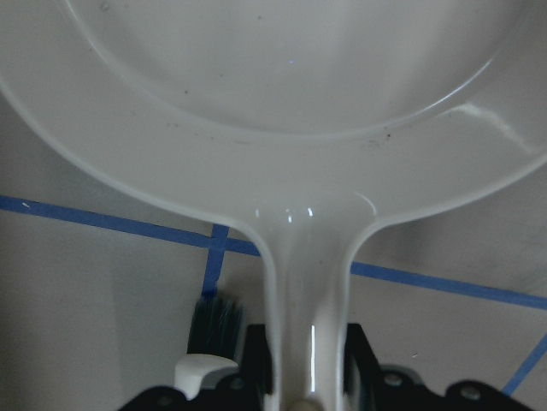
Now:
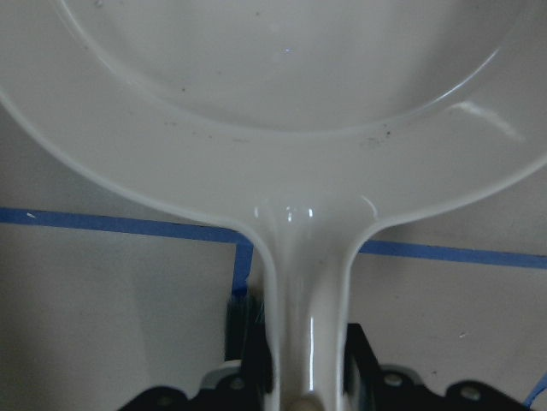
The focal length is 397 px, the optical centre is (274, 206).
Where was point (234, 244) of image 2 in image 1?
[207, 249]
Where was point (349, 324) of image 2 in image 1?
on the gripper
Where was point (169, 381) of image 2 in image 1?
[137, 373]
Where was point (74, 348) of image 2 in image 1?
[52, 332]
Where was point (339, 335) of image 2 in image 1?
moved
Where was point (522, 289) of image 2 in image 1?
[470, 317]
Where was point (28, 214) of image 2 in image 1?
[23, 204]
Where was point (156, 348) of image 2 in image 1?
[128, 340]
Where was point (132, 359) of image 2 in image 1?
[104, 348]
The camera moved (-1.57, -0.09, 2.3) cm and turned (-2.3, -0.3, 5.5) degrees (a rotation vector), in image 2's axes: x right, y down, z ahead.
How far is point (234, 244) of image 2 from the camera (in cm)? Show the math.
Same point in image 1: (207, 249)
Lens distortion: small
Without the rotation = (207, 249) rotated by (2.3, 0.3, -5.5) degrees = (213, 239)
Shift in x = 213 - 234 = -21 px
Pixels from centre = 213 - 274 = -61 px
Depth = (focal length * move right - pixels from centre * move ahead) / shift = (397 * (-1.57) - (-61) * 2.3) / (-21) = (-623.29 - (-140.3)) / (-21) = -482.99 / (-21) = 23.0 cm
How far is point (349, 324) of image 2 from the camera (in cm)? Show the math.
Same point in image 1: it moves with the camera, so can't triangulate
Depth by eye: about 15.6 cm
